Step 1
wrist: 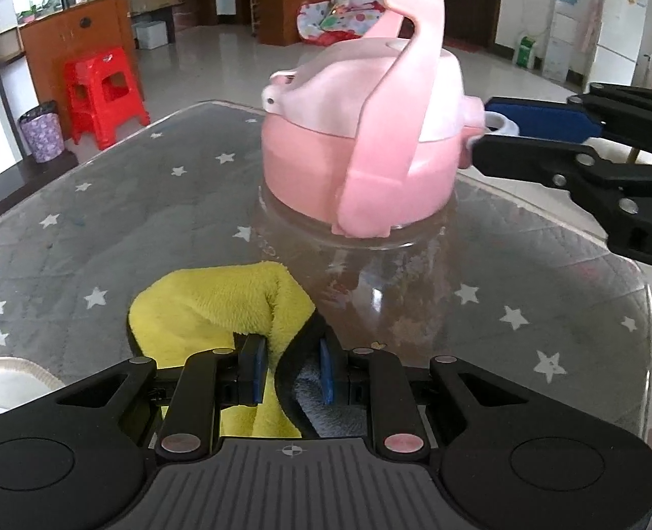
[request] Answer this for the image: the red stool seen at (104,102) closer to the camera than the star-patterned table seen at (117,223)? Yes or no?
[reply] No
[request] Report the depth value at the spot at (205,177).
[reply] About 0.419 m
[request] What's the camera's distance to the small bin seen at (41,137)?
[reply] About 1.489 m
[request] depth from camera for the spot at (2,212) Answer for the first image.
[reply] About 1.387 m
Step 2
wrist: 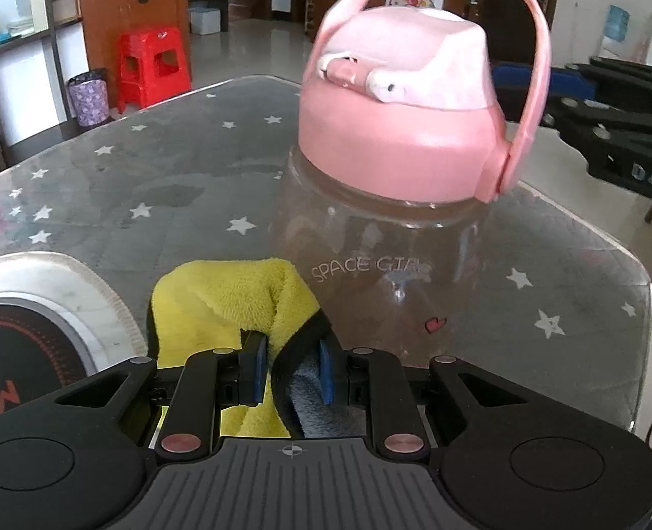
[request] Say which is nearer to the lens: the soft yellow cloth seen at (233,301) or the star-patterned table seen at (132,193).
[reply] The soft yellow cloth
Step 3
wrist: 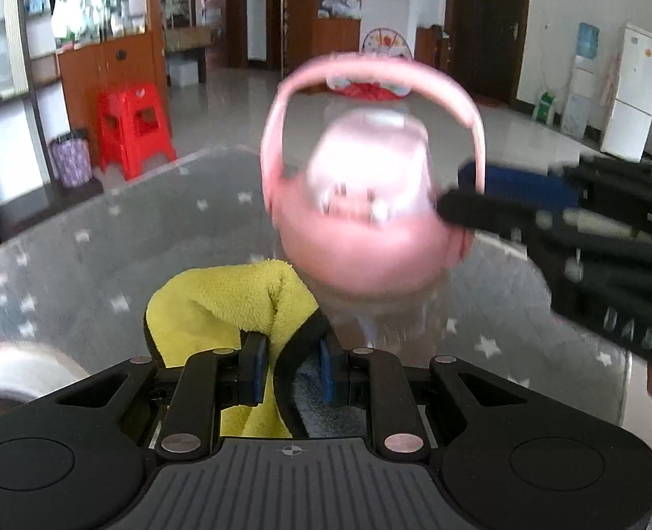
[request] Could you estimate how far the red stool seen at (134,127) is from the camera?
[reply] About 1.842 m
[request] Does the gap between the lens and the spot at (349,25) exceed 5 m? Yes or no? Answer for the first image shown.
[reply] No
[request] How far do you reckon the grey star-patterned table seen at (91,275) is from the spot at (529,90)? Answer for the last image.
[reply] About 4.768 m
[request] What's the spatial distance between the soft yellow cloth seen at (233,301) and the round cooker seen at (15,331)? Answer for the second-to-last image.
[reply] About 0.229 m
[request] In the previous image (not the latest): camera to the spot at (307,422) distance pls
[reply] About 0.124 m
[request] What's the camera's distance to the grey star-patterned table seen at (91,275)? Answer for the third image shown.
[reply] About 0.368 m
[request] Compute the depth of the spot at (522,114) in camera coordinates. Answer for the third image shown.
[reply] About 3.872 m
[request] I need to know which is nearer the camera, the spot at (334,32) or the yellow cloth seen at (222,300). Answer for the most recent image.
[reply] The yellow cloth seen at (222,300)
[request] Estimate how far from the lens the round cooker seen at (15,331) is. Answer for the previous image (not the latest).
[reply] About 0.222 m
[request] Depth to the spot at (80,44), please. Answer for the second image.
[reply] About 1.560 m
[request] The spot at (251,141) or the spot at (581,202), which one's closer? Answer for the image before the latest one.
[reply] The spot at (251,141)
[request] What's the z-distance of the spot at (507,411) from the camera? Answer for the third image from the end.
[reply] About 0.071 m
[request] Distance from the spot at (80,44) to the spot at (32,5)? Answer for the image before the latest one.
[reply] About 0.559 m
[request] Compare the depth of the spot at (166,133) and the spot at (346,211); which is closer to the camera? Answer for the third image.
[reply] The spot at (346,211)
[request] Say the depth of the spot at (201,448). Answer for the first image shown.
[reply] About 0.061 m
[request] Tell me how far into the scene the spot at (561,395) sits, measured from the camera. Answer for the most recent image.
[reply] About 0.285 m
